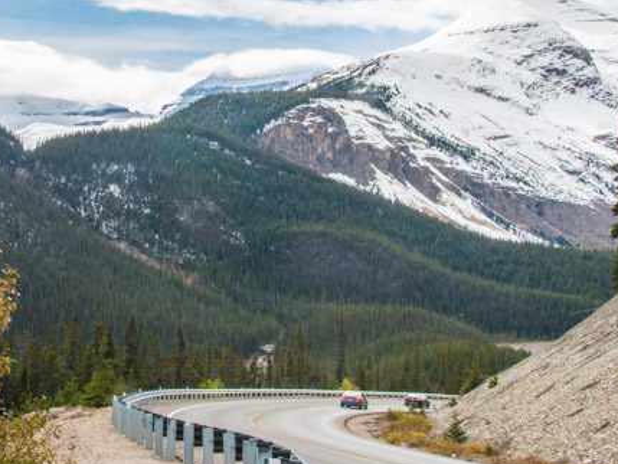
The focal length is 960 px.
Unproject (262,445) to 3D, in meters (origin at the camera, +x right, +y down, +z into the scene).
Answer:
(-0.67, 2.92, 13.55)

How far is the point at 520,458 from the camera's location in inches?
928

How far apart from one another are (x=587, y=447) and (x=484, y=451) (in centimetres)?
380

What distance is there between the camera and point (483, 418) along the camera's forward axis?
102 ft

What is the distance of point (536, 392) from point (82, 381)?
42535 millimetres

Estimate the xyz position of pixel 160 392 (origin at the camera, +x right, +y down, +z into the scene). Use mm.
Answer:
(-7303, 7769, 47113)

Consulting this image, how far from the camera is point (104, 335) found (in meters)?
70.4

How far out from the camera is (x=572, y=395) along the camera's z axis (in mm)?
27428

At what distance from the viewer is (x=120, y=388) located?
56099mm

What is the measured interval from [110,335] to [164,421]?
167ft

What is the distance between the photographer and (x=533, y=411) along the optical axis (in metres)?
28.4

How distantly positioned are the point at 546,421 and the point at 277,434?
7840 mm

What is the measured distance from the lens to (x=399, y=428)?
117ft

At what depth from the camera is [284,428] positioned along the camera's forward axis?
32691mm

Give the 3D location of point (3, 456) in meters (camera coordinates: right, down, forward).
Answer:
(-4.77, 3.48, 14.88)

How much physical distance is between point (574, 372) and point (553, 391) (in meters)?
1.58

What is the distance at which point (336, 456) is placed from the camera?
23.4 metres
